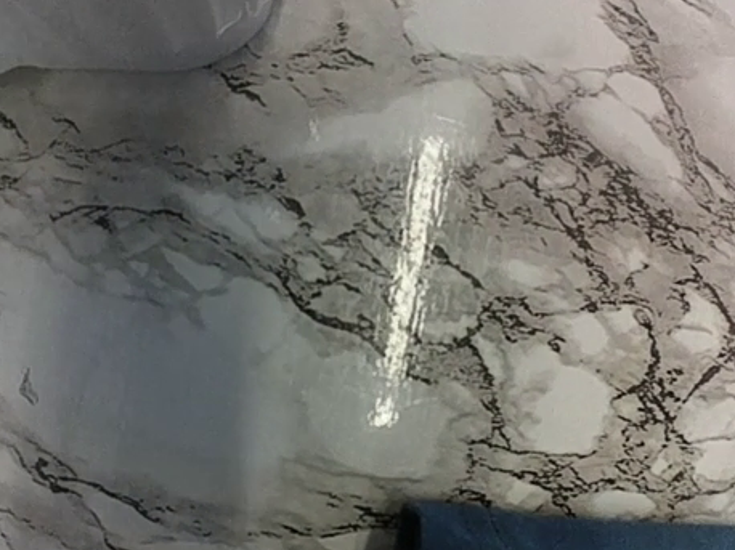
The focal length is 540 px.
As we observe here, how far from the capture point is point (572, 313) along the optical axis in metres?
0.117

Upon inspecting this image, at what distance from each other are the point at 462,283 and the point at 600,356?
38 millimetres

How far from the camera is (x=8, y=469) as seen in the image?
0.099m

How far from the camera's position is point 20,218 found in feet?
0.333

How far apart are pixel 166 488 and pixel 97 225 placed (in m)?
0.058

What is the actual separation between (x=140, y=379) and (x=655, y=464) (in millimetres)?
125

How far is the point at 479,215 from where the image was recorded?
11.5 centimetres

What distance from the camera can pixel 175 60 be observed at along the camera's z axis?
4.03 inches

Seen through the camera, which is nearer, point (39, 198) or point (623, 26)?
point (39, 198)

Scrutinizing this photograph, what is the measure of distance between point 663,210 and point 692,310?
2.7cm

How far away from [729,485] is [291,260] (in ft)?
0.441

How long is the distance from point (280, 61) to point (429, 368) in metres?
0.073

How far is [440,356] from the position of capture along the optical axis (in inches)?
4.42

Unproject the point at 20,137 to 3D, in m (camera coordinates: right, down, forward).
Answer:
(-0.077, -0.033, 0.102)

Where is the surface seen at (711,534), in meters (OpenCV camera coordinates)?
(0.092, 0.067, 0.111)

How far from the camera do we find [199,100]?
0.353 ft

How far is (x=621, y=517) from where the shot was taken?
0.384 feet

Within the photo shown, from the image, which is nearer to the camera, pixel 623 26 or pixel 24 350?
pixel 24 350

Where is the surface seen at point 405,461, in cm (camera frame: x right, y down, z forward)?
(0.8, 4.0, 11.0)

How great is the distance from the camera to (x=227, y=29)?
0.098m
